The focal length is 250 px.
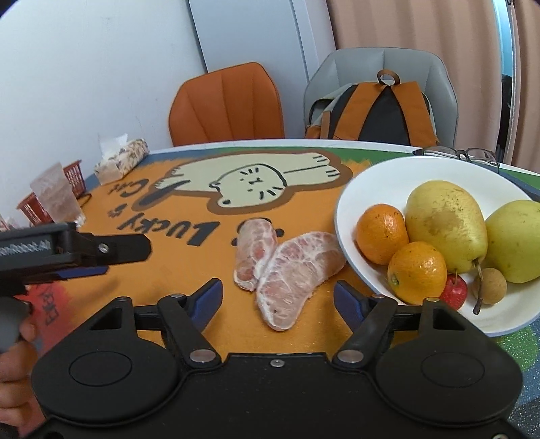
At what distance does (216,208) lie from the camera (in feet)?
1.012

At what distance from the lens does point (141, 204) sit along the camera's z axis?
37.1 cm

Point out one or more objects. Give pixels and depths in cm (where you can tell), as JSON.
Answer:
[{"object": "green pear", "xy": [515, 241]}, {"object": "backpack", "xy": [381, 111], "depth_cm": 54.8}, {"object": "red basket", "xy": [73, 178]}, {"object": "yellow pear", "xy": [446, 226], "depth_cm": 13.3}, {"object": "white bowl", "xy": [378, 178], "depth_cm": 22.8}]

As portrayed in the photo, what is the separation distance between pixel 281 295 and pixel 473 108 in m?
1.476

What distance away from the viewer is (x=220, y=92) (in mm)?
937

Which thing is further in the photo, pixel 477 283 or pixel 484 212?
pixel 484 212

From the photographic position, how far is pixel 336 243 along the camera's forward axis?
20.1cm

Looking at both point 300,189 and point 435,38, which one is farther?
point 435,38

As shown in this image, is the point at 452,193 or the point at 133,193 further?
the point at 133,193

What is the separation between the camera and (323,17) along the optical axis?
89.3 cm

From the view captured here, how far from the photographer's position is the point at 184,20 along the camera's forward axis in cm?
82.6

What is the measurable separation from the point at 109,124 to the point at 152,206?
0.616 m

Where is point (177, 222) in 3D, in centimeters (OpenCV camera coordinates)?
(-12.8, -0.1, 30.3)

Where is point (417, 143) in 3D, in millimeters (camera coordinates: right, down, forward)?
(323, -185, 493)

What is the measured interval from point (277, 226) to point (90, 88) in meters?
0.851

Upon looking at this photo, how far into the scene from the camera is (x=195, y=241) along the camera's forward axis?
26.4 cm

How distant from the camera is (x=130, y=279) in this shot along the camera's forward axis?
0.770 feet

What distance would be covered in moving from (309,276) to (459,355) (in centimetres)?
13.9
